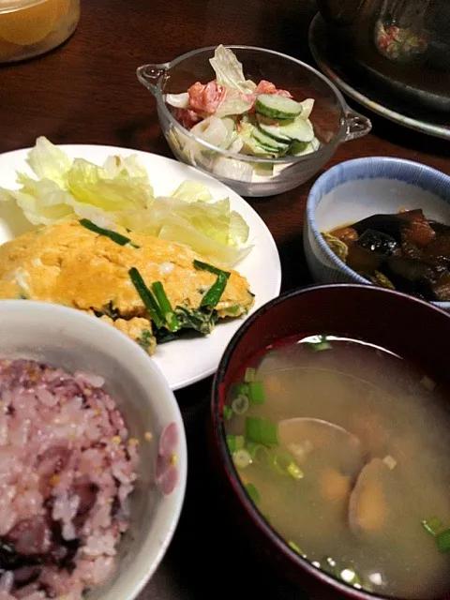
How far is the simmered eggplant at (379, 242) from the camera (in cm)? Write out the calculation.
Edges: (358, 237), (396, 249)
Physical size ≈ 2.2 cm
Size in pixels = √((396 - 358)² + (249 - 237)²) = 40 px
Focal length ≈ 590 px
Depth = focal length × physical size / size in pixels = 590 × 2.2 / 40 = 32.5 cm
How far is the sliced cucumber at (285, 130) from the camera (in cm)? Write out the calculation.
Edges: (258, 124), (313, 132)
Physical size ≈ 4.0 cm
Size in pixels = √((313 - 258)² + (132 - 124)²) = 56 px
Depth = focal length × physical size / size in pixels = 590 × 4.0 / 56 = 42.1 cm
